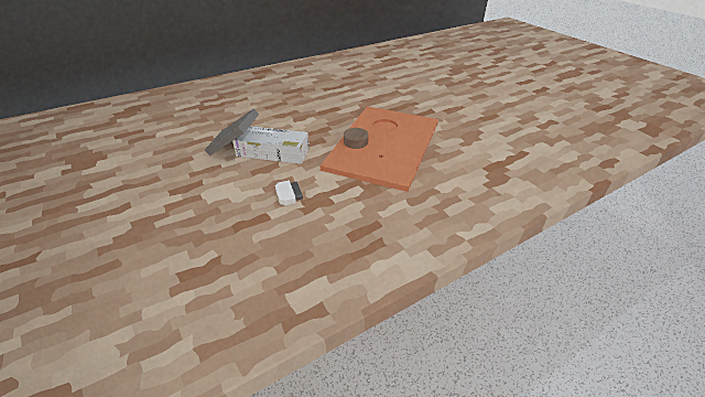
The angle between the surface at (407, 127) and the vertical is 90°.
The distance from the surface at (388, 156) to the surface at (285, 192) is 17 centimetres.
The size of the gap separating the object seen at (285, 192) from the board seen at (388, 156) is 5 centimetres.
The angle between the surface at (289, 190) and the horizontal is 5°.
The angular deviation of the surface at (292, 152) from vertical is 1°.
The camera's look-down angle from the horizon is 40°.
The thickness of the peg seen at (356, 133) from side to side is 4 centimetres.
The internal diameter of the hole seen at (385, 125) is 4 centimetres.
